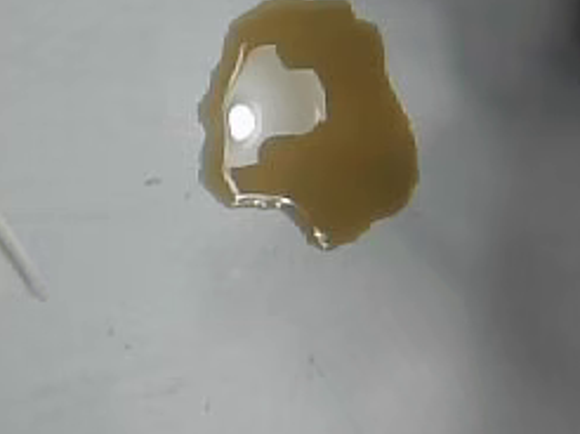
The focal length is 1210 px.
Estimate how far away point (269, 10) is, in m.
0.34
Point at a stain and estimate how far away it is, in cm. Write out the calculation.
Location: (300, 112)
Endpoints: (307, 1), (307, 237)
Apparent span = 237 - 1 = 236 px
Real span ≈ 6.8 cm
Distance from the camera = focal length × real span / apparent span = 1210 × 6.8 / 236 = 34.9 cm
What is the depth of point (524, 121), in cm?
40.7
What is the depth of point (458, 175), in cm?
38.8
